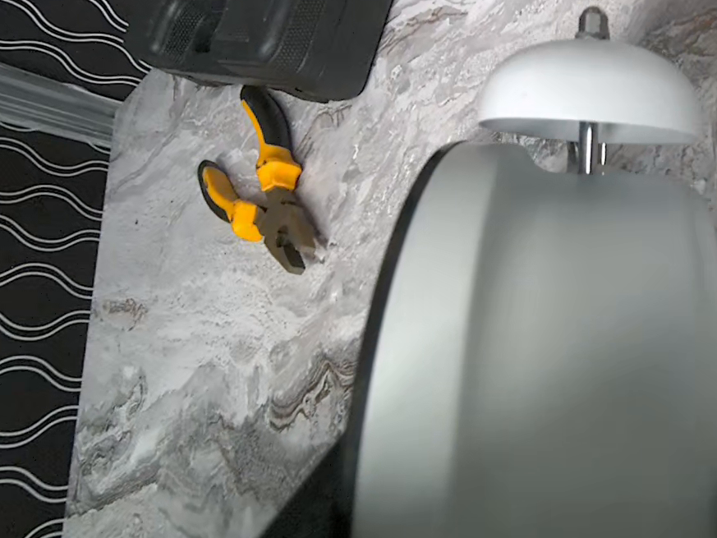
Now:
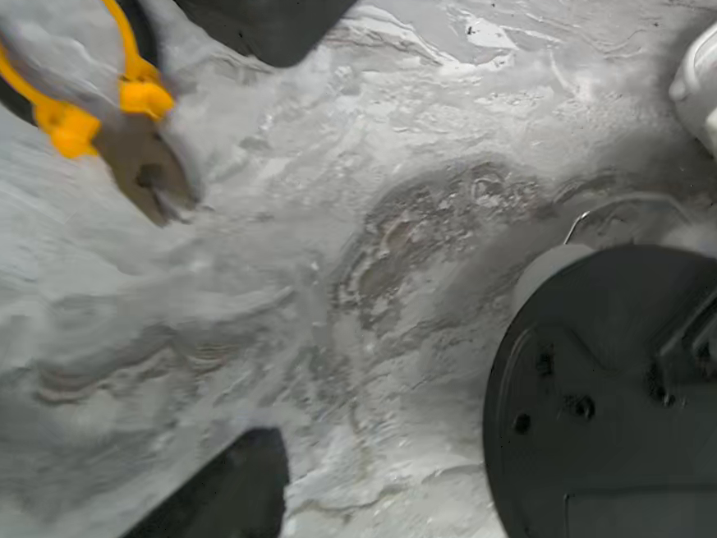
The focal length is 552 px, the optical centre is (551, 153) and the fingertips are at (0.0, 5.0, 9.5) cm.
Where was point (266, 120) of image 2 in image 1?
[354, 149]
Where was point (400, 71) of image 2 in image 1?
[436, 43]
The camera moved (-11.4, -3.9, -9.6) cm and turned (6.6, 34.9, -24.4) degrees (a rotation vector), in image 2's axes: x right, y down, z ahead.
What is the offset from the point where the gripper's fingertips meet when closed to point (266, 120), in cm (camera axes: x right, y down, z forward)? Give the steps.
In image 1: (354, 149)
Lens distortion: small
Without the rotation = (354, 149) rotated by (-6.6, -34.9, 24.4) degrees = (-183, -1)
Shift in x = -183 − 266 = -449 px
Pixels from centre = -183 − 551 = -734 px
Depth = (focal length × move right − pixels from centre × move ahead) / shift = (552 × (-11.4) − (-734) × (-9.6)) / (-449) = (-6292.8 − 7046.4) / (-449) = -13339.2 / (-449) = 29.7 cm
Right of the camera ≈ -15.4 cm
Down from the camera ≈ -1.6 cm
From the fingertips = (right, down, depth) − fingertips = (-15.4, -1.6, 29.7) − (0.0, 5.0, 9.5) = (-15.4, -6.6, 20.2) cm
Between the fingers? no
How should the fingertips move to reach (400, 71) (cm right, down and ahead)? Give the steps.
In image 1: (436, 43)
Lens distortion: small
Without the rotation = (436, 43) rotated by (-6.6, -34.9, 24.4) degrees = (67, -58)
Shift in x = 67 − 400 = -333 px
Pixels from centre = 67 − 551 = -484 px
Depth = (focal length × move right − pixels from centre × move ahead) / shift = (552 × (-11.4) − (-484) × (-9.6)) / (-333) = (-6292.8 − 4646.4) / (-333) = -10939.2 / (-333) = 32.9 cm
Right of the camera ≈ -9.1 cm
Down from the camera ≈ -4.5 cm
From the fingertips = (right, down, depth) − fingertips = (-9.1, -4.5, 32.9) − (0.0, 5.0, 9.5) = (-9.1, -9.5, 23.4) cm
Between the fingers? no
